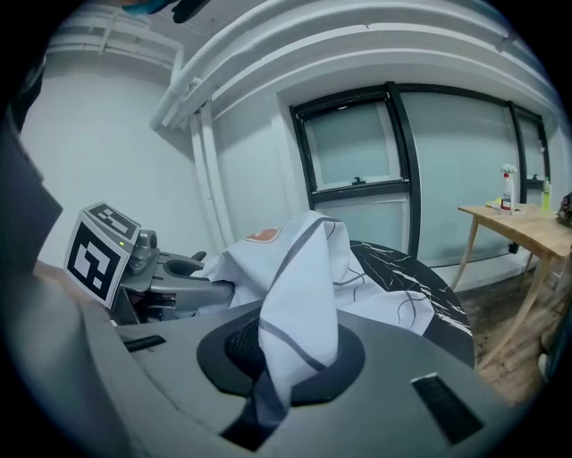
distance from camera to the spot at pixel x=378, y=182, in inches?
37.1 inches
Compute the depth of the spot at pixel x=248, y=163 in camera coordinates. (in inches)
40.8 inches
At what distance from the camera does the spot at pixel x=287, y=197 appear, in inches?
39.1 inches
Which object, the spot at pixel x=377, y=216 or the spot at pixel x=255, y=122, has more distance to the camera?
the spot at pixel x=377, y=216
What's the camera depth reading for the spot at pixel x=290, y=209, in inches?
39.8 inches
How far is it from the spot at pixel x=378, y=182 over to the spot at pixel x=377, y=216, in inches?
11.5 inches
